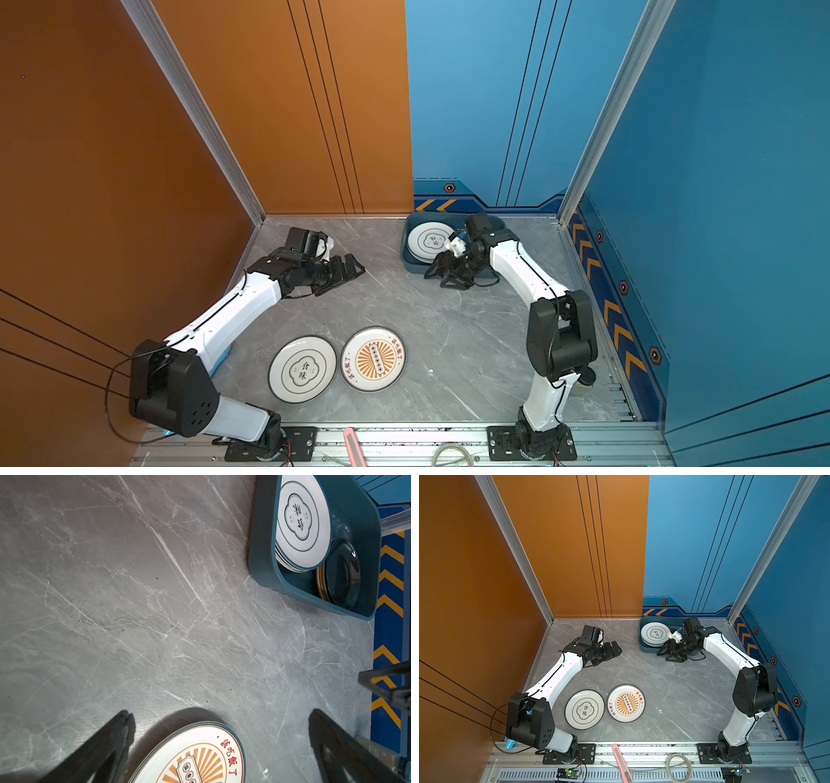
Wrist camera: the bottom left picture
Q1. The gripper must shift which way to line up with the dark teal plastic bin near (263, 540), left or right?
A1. Right.

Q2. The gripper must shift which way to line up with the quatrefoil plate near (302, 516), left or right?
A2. Right.

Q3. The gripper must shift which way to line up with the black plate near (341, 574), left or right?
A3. Right.

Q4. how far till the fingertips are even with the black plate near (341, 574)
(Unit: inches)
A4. 13.6 inches.

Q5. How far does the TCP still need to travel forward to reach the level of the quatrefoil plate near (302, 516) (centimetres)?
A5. 32.2 centimetres.

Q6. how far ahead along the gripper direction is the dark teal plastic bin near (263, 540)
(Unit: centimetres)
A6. 21.2 centimetres.

